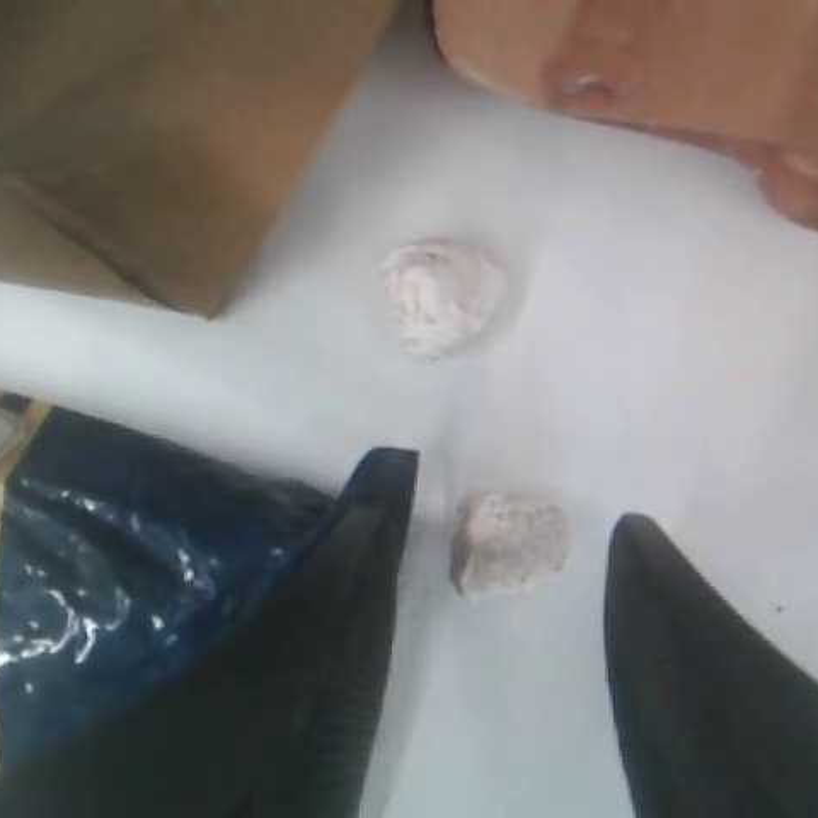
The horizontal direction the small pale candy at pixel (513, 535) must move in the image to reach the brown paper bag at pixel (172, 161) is left.
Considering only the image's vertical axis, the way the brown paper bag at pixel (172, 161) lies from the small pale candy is up.
